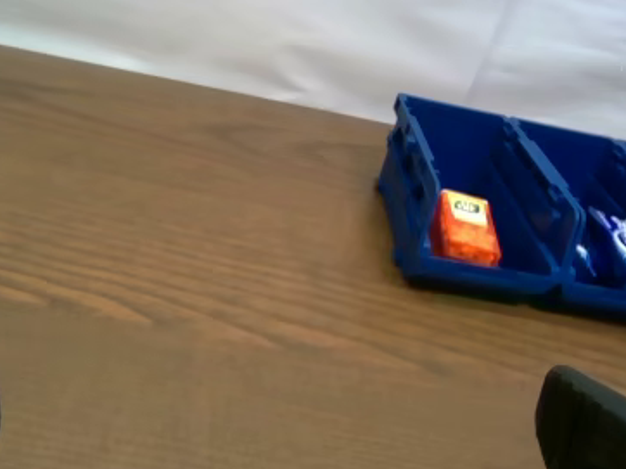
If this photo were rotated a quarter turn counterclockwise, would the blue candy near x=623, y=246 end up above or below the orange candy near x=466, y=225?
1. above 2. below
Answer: 1. above
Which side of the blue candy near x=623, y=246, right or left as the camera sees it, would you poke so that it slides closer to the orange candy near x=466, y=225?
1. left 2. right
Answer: 2. right
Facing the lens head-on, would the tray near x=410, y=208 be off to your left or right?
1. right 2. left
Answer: 2. left
